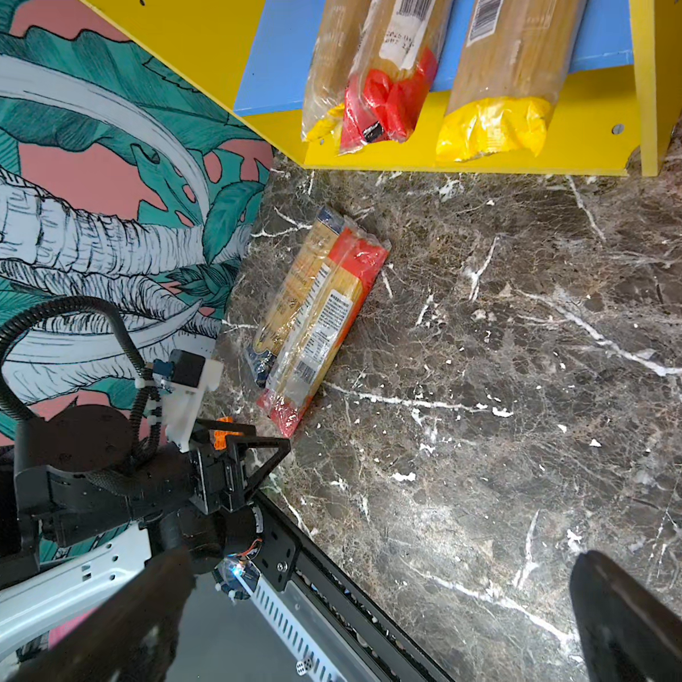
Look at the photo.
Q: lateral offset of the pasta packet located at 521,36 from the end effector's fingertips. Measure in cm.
It comes to 9.2 centimetres to the right.
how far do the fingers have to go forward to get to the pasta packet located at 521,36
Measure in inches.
About 9.8 inches.
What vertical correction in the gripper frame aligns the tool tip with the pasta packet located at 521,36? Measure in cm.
The gripper should go 14.8 centimetres up.
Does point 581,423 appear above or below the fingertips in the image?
In the image, point 581,423 is above the fingertips.
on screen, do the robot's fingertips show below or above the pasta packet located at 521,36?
The robot's fingertips appear below the pasta packet located at 521,36 in the frame.
